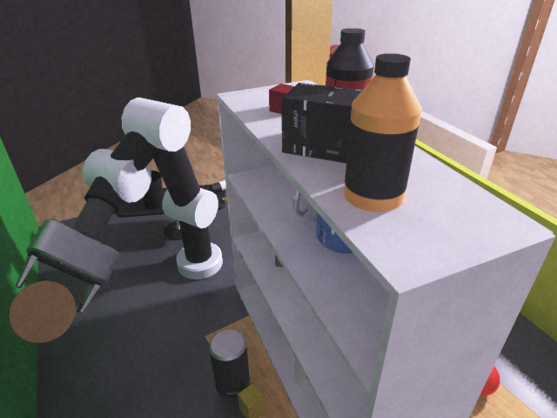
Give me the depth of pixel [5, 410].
Maybe 61.6 cm.
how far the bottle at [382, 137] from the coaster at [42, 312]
Somewhere around 61.2 cm.
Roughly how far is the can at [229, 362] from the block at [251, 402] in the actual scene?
The distance is about 8.1 cm.
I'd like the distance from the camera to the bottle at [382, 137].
Looks like 37.3 cm.
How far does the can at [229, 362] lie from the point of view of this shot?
Approximately 70.0 cm.
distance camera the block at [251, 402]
About 70.5 cm from the camera.
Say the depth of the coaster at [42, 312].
The depth is 67.1 cm.
